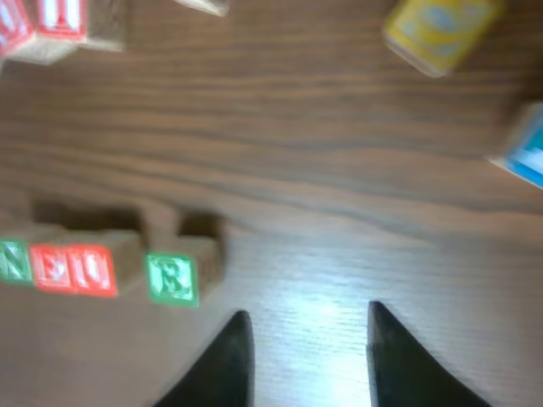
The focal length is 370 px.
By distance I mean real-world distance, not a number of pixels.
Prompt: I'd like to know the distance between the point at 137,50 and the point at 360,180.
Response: ~14.9 centimetres

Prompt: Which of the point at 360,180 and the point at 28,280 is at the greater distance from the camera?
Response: The point at 28,280

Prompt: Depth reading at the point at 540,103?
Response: ~14.6 centimetres

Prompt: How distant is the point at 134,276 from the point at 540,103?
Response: ~23.8 centimetres

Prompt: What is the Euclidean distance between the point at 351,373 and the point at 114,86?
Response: ~22.5 centimetres

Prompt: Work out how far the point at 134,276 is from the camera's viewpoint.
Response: ~23.9 centimetres

